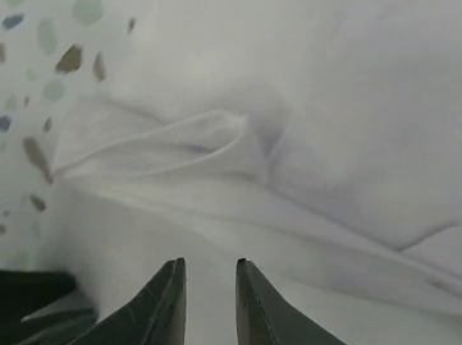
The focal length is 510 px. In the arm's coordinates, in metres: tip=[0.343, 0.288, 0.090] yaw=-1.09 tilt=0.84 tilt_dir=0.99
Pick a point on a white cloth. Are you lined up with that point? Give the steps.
White cloth: pixel (361, 90)
Spot straight below the gripper: (298, 226)
Offset right in the image ≈ 0.025 m
Offset up in the image ≈ 0.057 m
Image right, in the arm's axes = (cos(yaw), sin(yaw)) = (cos(-1.09), sin(-1.09)) = (0.462, -0.887)
Image up, in the arm's axes = (-sin(yaw), cos(yaw)) = (0.887, 0.462)
Move = offset right × image right + offset up × image up = 0.025 × (0.462, -0.887) + 0.057 × (0.887, 0.462) = (0.062, 0.004) m
Goal = tip + move = (0.343, 0.288) + (0.062, 0.004) = (0.405, 0.292) m
Length of the move = √(0.062² + 0.004²) = 0.062 m
Lined up (within 0.02 m)? 0.062 ≥ 0.02, so no
